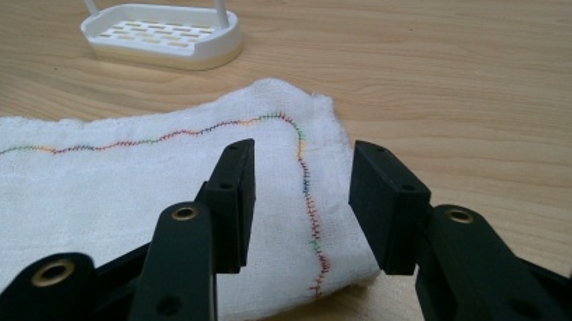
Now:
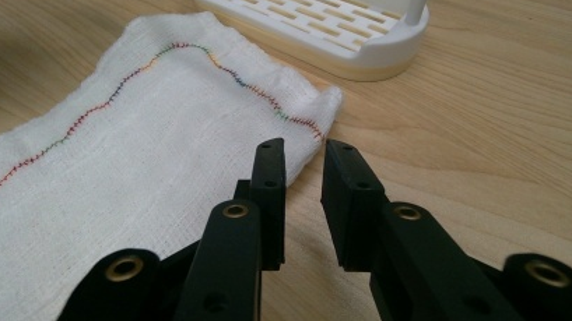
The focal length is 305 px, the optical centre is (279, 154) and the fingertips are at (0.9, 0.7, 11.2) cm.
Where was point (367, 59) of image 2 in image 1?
[200, 52]
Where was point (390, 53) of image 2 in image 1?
[216, 46]
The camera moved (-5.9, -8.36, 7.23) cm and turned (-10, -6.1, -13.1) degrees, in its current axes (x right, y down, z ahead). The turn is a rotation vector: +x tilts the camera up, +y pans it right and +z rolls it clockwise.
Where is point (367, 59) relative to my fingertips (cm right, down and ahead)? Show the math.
Same point in image 1: (200, 52)
Lens distortion: small
Without the rotation = (200, 52) rotated by (10, 6.1, 13.1) degrees = (261, -22)
Shift in x = 261 - 367 = -106 px
Pixels from centre = 261 - 279 = -18 px
Depth = (focal length · move right - pixels from centre · move ahead) / shift = (305 · (-5.9) - (-18) · 7.23) / (-106) = (-1799.5 - (-130.14)) / (-106) = -1669.36 / (-106) = 15.7 cm
Right of the camera = (x - centre x) · depth / focal length = (367 - 279) · 15.7 / 305 = 4.5 cm
Down from the camera = (y - centre y) · depth / focal length = (59 - 154) · 15.7 / 305 = -4.9 cm
Offset = (right, down, depth) - fingertips = (4.5, -4.9, 15.7) - (0.9, 0.7, 11.2) = (3.6, -5.6, 4.5) cm
Would closing now pinch that exact spot? no
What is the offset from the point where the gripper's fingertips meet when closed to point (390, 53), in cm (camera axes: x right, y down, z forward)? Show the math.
Same point in image 1: (216, 46)
Lens distortion: small
Without the rotation = (216, 46) rotated by (10, 6.1, 13.1) degrees = (279, -25)
Shift in x = 279 - 390 = -111 px
Pixels from centre = 279 - 279 = 0 px
Depth = (focal length · move right - pixels from centre · move ahead) / shift = (305 · (-5.9) - 0 · 7.23) / (-111) = (-1799.5 - 0) / (-111) = -1799.5 / (-111) = 16.2 cm
Right of the camera = (x - centre x) · depth / focal length = (390 - 279) · 16.2 / 305 = 5.9 cm
Down from the camera = (y - centre y) · depth / focal length = (53 - 154) · 16.2 / 305 = -5.4 cm
Offset = (right, down, depth) - fingertips = (5.9, -5.4, 16.2) - (0.9, 0.7, 11.2) = (5.0, -6.1, 5.0) cm
Would closing now pinch that exact spot? no
